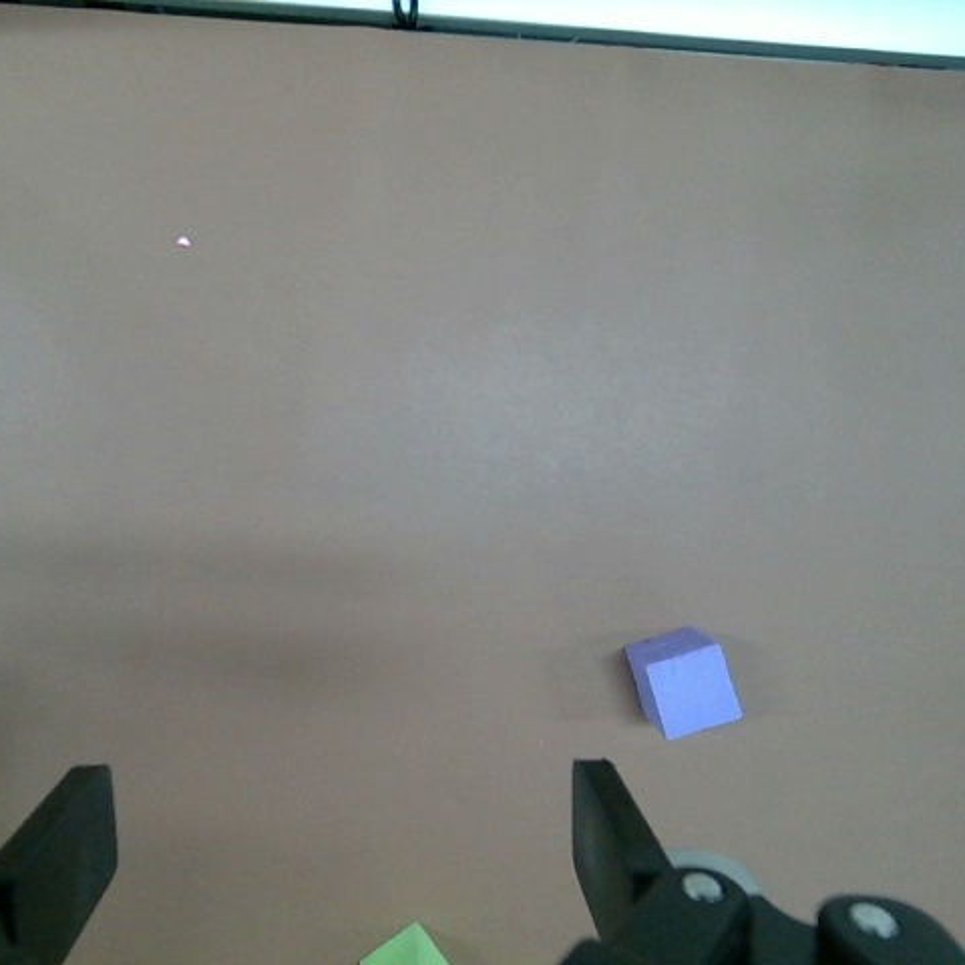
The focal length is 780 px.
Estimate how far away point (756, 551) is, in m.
0.63
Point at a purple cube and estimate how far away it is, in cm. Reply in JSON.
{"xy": [682, 682], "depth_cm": 57.5}
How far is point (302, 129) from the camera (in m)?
0.63
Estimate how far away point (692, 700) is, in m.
0.57
